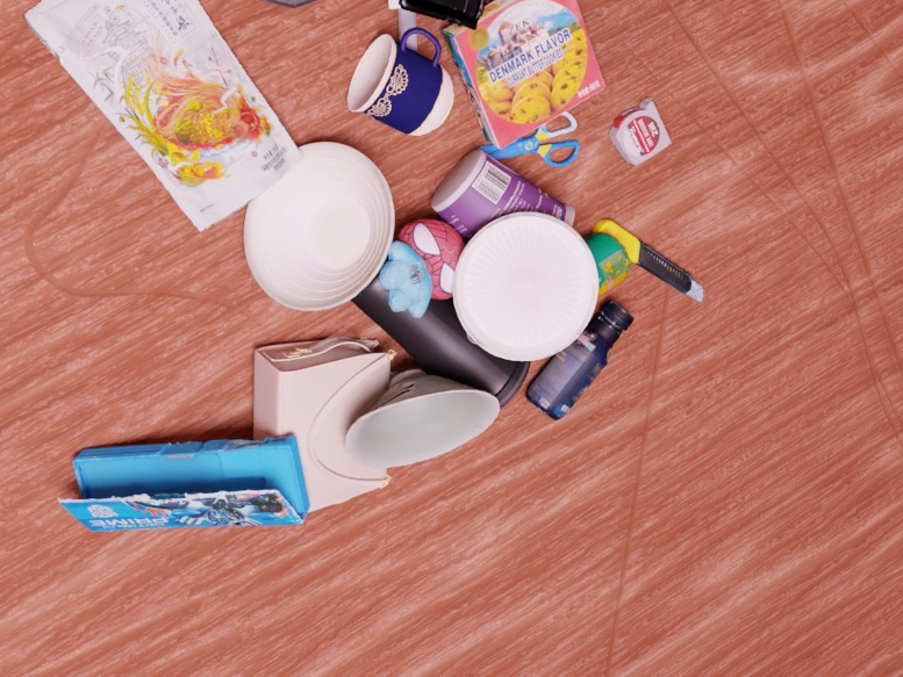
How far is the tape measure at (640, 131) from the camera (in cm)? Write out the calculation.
Edge pixels: (615, 147), (661, 119)
True size ≈ 6.3 cm
Apparent size = √((661 - 615)² + (147 - 119)²) = 54 px
Focal length ≈ 1070 px
Depth = focal length · true size / apparent size = 1070 · 6.3 / 54 = 124.8 cm
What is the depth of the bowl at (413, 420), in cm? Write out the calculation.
Edge pixels: (353, 460), (488, 392)
True size ≈ 16.4 cm
Apparent size = √((488 - 353)² + (460 - 392)²) = 151 px
Depth = focal length · true size / apparent size = 1070 · 16.4 / 151 = 116.2 cm
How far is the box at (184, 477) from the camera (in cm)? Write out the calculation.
Edge pixels: (59, 502), (306, 488)
True size ≈ 25.6 cm
Apparent size = √((306 - 59)² + (502 - 488)²) = 247 px
Depth = focal length · true size / apparent size = 1070 · 25.6 / 247 = 110.9 cm
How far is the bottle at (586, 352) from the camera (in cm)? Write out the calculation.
Edge pixels: (622, 306), (539, 408)
True size ≈ 15.9 cm
Apparent size = √((622 - 539)² + (408 - 306)²) = 132 px
Depth = focal length · true size / apparent size = 1070 · 15.9 / 132 = 128.9 cm
